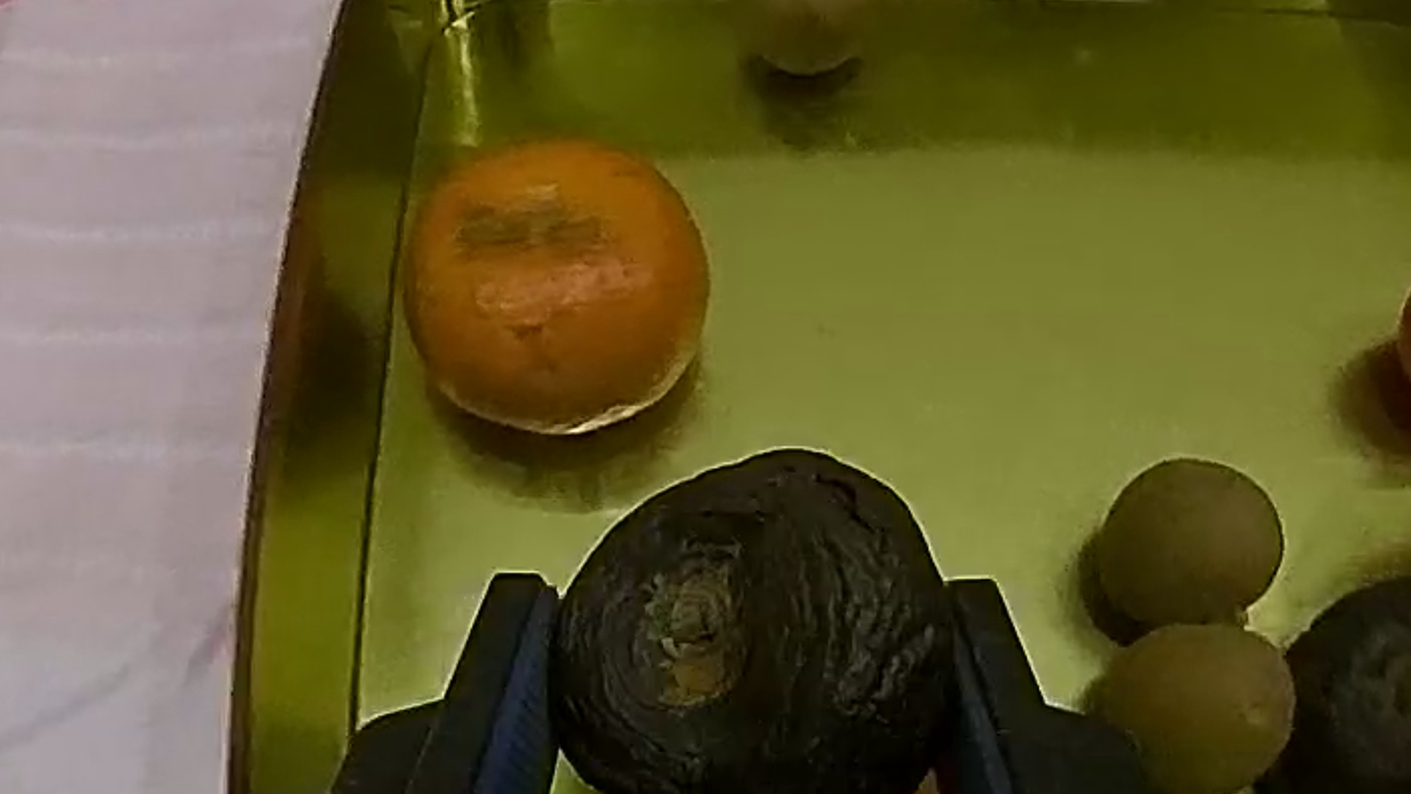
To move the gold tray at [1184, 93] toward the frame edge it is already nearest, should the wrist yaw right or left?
left

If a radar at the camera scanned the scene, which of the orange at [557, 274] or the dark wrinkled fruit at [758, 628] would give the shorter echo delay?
the dark wrinkled fruit

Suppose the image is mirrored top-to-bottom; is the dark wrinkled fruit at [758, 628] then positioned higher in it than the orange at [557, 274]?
yes

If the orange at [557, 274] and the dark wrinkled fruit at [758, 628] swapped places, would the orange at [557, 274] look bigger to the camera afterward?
yes

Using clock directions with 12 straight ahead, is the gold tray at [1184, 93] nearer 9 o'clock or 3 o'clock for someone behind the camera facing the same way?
3 o'clock

